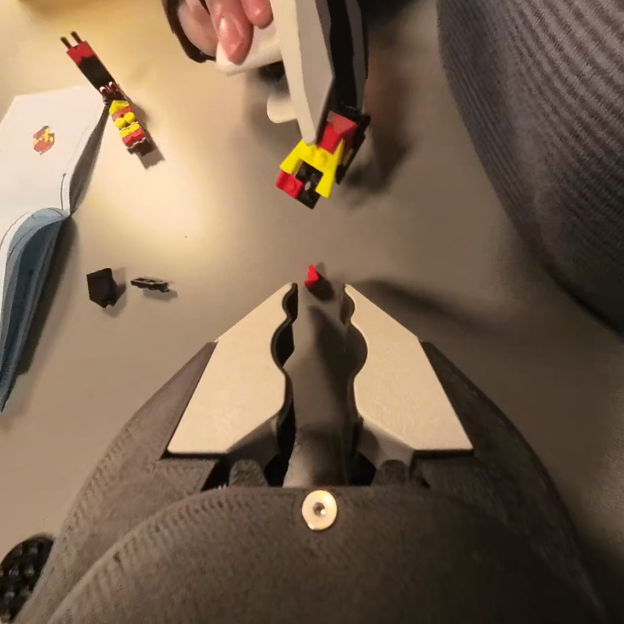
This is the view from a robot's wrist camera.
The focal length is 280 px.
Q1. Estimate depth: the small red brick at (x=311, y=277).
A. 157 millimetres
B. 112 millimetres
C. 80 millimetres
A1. A.

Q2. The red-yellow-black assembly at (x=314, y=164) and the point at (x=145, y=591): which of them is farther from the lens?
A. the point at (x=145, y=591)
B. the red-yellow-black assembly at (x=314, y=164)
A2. B.

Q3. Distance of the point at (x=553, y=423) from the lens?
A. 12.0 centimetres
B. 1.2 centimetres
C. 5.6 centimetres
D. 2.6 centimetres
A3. A.

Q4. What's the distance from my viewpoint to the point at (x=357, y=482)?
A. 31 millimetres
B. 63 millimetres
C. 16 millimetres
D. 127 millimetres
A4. D.

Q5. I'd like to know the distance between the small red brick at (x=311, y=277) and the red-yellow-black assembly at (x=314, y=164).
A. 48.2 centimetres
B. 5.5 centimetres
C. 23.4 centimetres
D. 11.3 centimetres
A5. B.

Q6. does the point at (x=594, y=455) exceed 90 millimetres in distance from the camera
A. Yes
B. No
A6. A.

